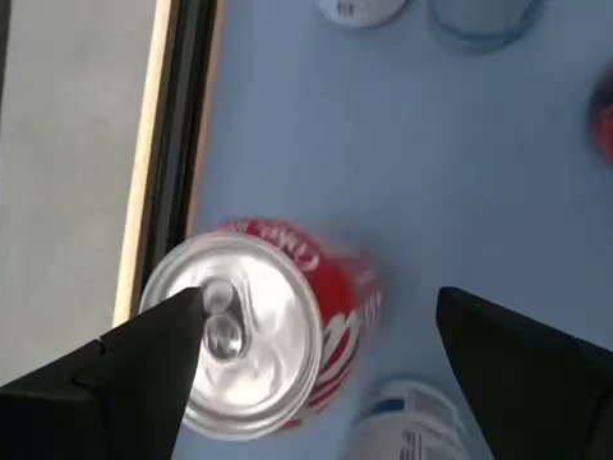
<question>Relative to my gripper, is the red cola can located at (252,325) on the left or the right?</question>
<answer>left</answer>
